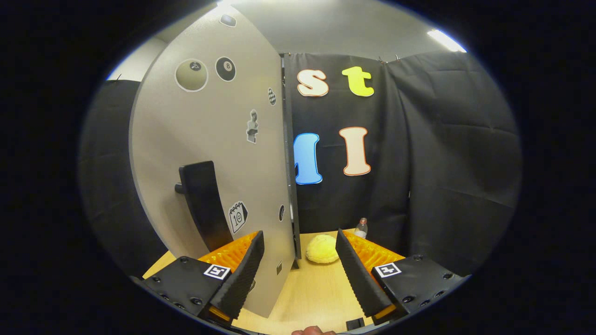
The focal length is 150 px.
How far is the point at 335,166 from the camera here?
33.55 inches

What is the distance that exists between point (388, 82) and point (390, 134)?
1.475ft

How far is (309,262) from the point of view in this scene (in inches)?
23.62

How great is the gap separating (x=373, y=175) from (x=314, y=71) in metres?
0.84

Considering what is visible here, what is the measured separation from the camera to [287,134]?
1.286 ft

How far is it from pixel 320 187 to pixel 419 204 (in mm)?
618

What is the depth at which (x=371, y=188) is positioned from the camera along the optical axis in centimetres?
86.5

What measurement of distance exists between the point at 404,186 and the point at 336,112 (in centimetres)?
65.9

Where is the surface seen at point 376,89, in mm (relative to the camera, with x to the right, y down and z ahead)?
(491, -634, 769)

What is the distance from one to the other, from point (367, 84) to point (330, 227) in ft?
3.60

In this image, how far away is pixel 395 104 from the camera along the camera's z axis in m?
0.75

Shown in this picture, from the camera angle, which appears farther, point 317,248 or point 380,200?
point 380,200

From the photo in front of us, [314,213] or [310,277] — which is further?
[314,213]

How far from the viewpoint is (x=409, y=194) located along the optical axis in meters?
0.76

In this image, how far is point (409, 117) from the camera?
701 mm

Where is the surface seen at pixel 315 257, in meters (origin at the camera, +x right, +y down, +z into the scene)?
(0.057, 0.411, 0.562)

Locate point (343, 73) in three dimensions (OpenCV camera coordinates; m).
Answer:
(0.273, -0.755, 0.765)

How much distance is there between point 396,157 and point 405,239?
607mm

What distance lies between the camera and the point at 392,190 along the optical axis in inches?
33.39

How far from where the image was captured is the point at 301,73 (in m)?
0.77

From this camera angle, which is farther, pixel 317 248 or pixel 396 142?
pixel 396 142
